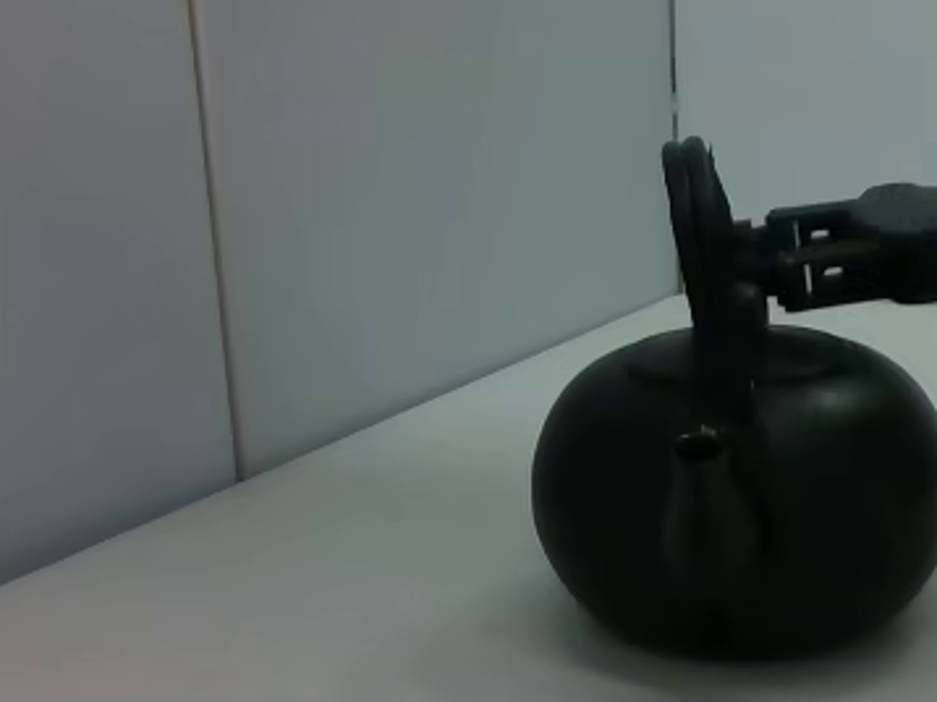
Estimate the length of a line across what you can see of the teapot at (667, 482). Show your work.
Real span ≈ 11.4 cm
Opposite edges: (561, 577), (832, 335)
Apparent span = √((832 - 561)² + (577 - 335)²) = 363 px
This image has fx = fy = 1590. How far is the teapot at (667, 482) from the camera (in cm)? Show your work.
Distance = focal length · real span / apparent span = 1590 · 11.4 / 363 = 49.9 cm
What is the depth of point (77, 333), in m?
0.616
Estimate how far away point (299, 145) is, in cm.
71.0
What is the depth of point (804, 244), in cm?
48.9
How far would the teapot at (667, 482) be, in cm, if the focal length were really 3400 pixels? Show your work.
Distance = focal length · real span / apparent span = 3400 · 11.4 / 363 = 106.8 cm
